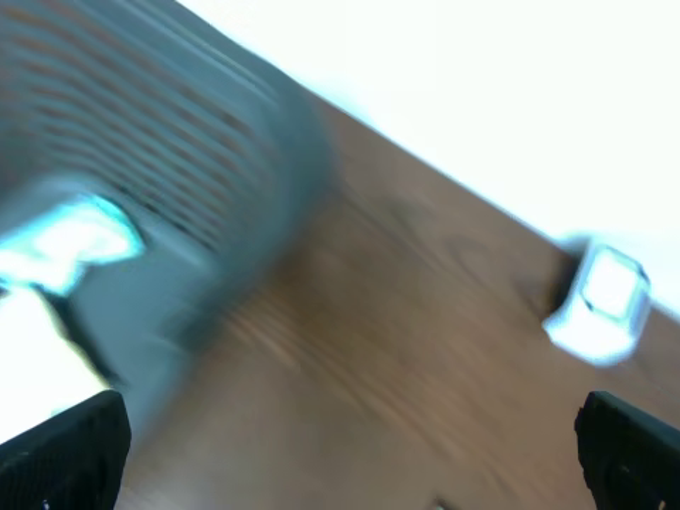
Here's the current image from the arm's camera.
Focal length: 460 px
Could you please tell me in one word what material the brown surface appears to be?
Wood
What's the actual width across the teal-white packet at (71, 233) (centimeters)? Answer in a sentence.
A gripper closing on the teal-white packet at (71, 233) needs an opening of about 7 centimetres.
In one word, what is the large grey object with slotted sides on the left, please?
Basket
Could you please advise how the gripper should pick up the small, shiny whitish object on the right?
Gently, by its opposite sides
